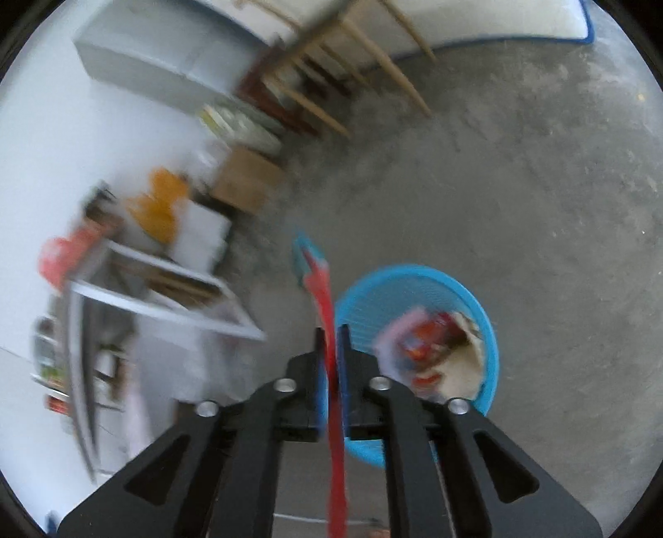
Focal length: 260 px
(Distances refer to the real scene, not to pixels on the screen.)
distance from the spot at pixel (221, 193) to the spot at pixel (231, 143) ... 27.5 centimetres.
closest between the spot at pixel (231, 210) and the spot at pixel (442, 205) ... The spot at pixel (442, 205).
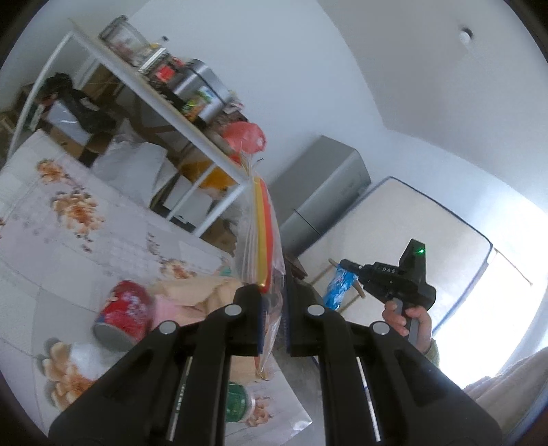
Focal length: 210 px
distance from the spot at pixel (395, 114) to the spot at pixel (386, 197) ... 141.5 centimetres.
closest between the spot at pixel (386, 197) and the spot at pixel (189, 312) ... The spot at pixel (189, 312).
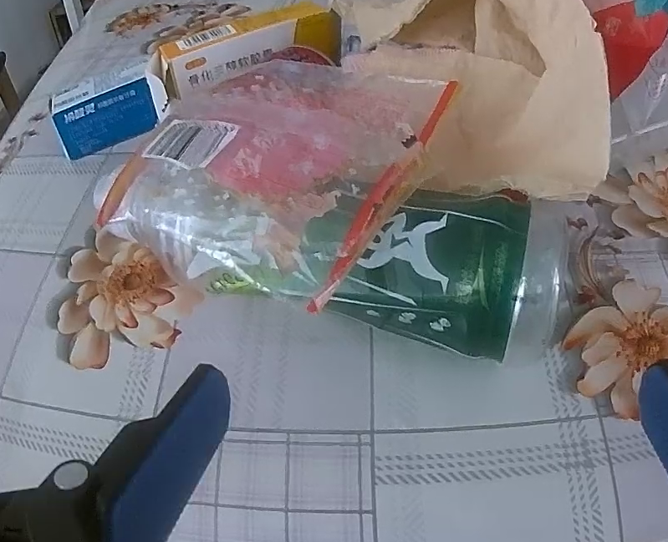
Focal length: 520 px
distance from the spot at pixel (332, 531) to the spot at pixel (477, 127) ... 20.2 centimetres.
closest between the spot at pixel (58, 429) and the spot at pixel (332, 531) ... The spot at pixel (332, 531).
